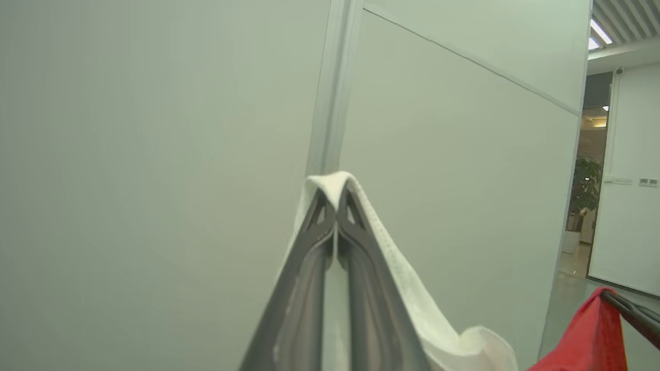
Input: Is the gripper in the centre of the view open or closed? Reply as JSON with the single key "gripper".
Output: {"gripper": "closed"}
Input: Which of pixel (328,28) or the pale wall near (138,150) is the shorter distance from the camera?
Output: the pale wall near (138,150)
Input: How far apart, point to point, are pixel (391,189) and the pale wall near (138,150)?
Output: 0.486 metres
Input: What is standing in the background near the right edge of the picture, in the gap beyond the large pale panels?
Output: It is a leafy green plant in a pale pot.
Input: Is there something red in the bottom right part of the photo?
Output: Yes, there is.
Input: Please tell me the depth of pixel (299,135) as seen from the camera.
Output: 0.511 metres
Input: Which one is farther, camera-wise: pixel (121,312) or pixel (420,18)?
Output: pixel (420,18)
